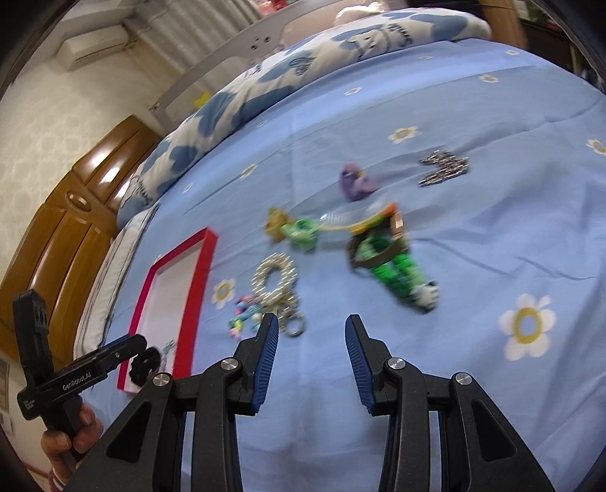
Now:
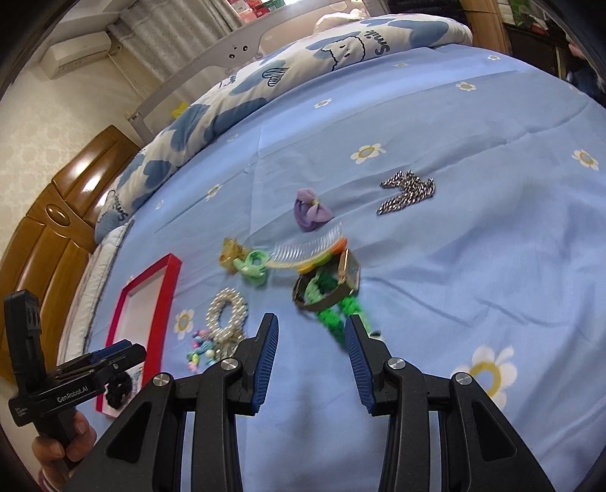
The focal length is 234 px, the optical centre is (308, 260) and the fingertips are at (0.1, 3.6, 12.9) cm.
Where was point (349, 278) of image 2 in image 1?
[402, 235]
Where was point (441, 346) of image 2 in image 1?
[489, 294]
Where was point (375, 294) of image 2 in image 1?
[425, 252]
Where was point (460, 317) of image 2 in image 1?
[503, 270]
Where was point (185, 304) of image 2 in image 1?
[224, 275]
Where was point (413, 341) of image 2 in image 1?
[464, 291]
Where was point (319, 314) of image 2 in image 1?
[374, 270]
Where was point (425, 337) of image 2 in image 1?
[475, 287]
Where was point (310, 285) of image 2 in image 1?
[364, 245]
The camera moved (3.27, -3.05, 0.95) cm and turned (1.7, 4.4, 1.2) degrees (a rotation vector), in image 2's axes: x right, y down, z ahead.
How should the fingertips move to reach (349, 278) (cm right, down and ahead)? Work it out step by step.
Same point in image 1: (402, 235)
Lens distortion: small
Corrected for the turn = (402, 235) rotated by (-1.7, -4.4, -1.2) degrees = (381, 241)
Shift in y = 241 - 278 = -37 px
Pixels from centre = 241 - 260 = -19 px
Depth = (focal length * move down - pixels from centre * move ahead) / shift = (234 * (-3.05) - (-19) * 0.95) / (-37) = (-713.7 - (-18.05)) / (-37) = -695.65 / (-37) = 18.8 cm
Right of the camera = (x - centre x) * depth / focal length = (349 - 308) * 18.8 / 234 = 3.3 cm
Down from the camera = (y - centre y) * depth / focal length = (278 - 260) * 18.8 / 234 = 1.4 cm
Offset = (right, down, depth) - fingertips = (3.3, 1.4, 18.8) - (0.1, 3.6, 12.9) = (3.2, -2.2, 5.9) cm
Would the fingertips close on that exact spot? no
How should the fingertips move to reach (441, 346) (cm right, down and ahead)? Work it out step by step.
Same point in image 1: (489, 294)
Lens distortion: too large to triangulate
Estimated depth ≈ 12.9 cm
Right of the camera ≈ 8.8 cm
Down from the camera ≈ 5.7 cm
Offset = (right, down, depth) - fingertips = (8.8, 5.7, 12.9) - (0.1, 3.6, 12.9) = (8.7, 2.1, 0.0) cm
Would the fingertips close on that exact spot? no
